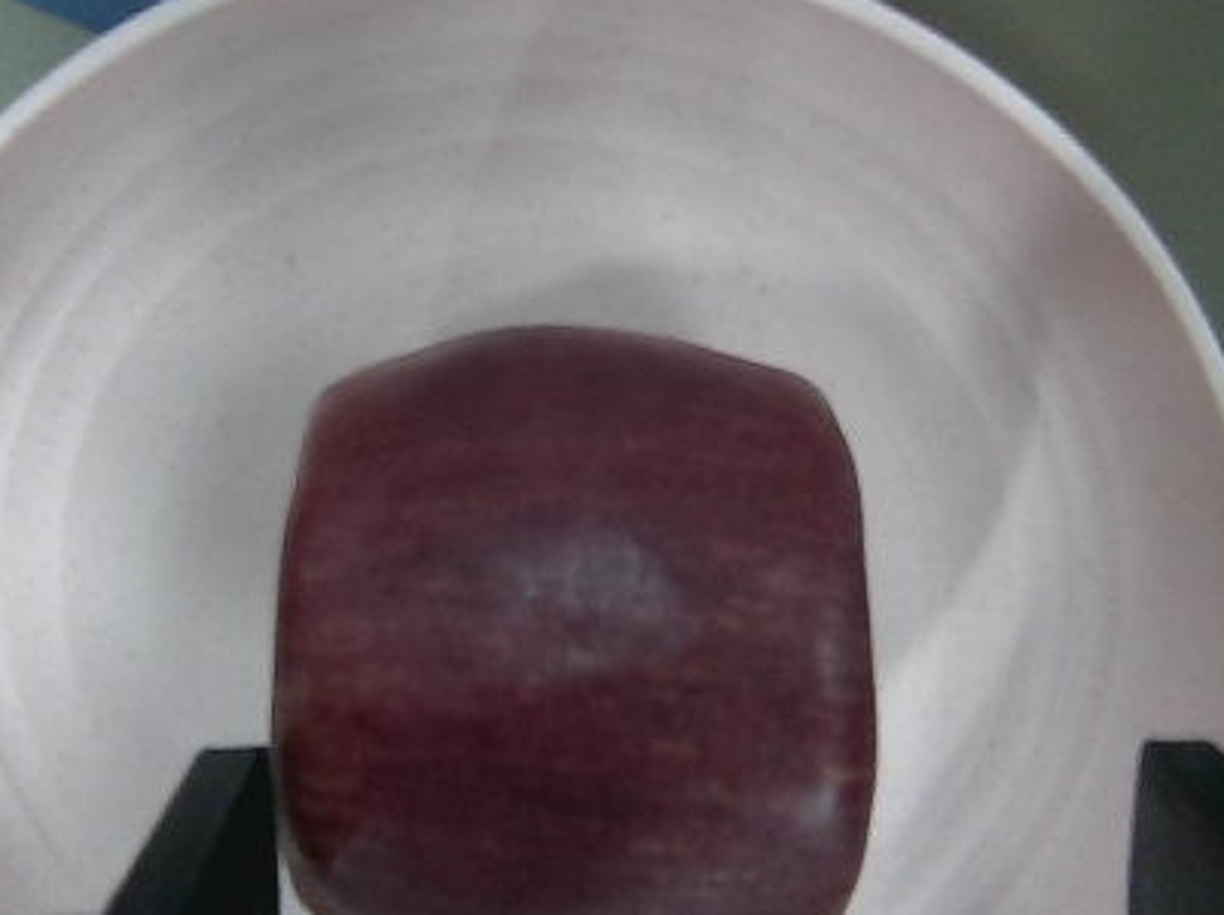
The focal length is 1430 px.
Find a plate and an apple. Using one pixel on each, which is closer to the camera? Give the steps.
Plate: pixel (370, 147), depth ≈ 18.5 cm
Apple: pixel (575, 690), depth ≈ 13.4 cm
Depths: 13.4 < 18.5
Closer to the camera: apple
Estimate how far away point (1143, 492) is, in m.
0.188
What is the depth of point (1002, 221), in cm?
18.0
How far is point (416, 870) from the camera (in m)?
0.139
